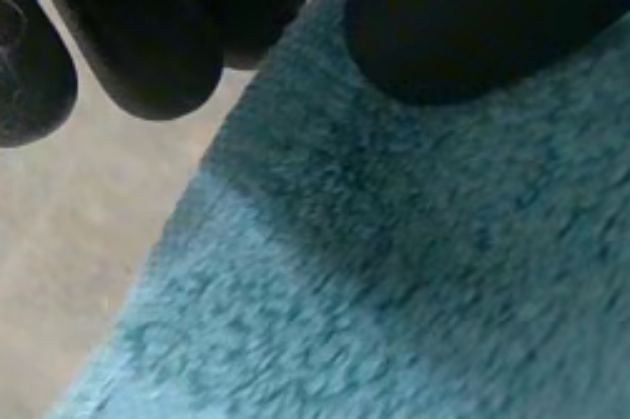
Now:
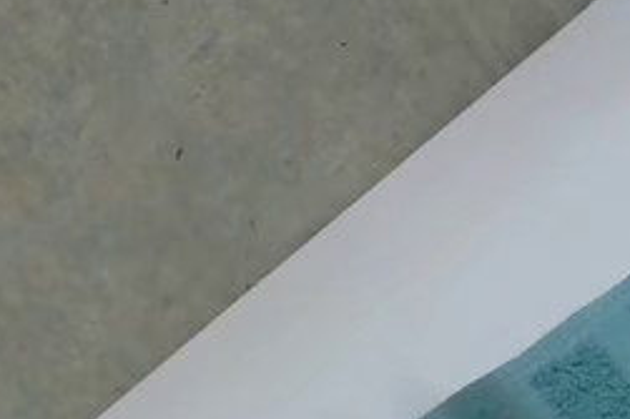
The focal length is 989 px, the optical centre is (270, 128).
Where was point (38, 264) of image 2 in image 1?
[112, 166]
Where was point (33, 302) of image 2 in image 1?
[123, 212]
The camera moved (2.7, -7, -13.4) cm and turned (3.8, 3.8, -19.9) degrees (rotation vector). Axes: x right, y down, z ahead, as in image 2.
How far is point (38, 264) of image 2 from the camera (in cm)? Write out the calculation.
Match in image 1: (112, 166)
Lens distortion: small
Without the rotation = (112, 166) rotated by (-3.8, -3.8, 19.9) degrees = (30, 163)
Parallax in y = 163 - 264 = -101 px
Pixels from centre = 163 - 128 = 35 px
Depth = (focal length * move down - pixels from centre * move ahead) / parallax = (989 * (-7) - 35 * (-13.4)) / (-101) = (-6923 - (-469)) / (-101) = -6454 / (-101) = 63.9 cm
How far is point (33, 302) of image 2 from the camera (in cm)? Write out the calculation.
Match in image 1: (123, 212)
Lens distortion: small
Without the rotation = (123, 212) rotated by (-3.8, -3.8, 19.9) degrees = (24, 211)
Parallax in y = 211 - 302 = -91 px
Pixels from centre = 211 - 128 = 83 px
Depth = (focal length * move down - pixels from centre * move ahead) / parallax = (989 * (-7) - 83 * (-13.4)) / (-91) = (-6923 - (-1112.2)) / (-91) = -5810.8 / (-91) = 63.9 cm
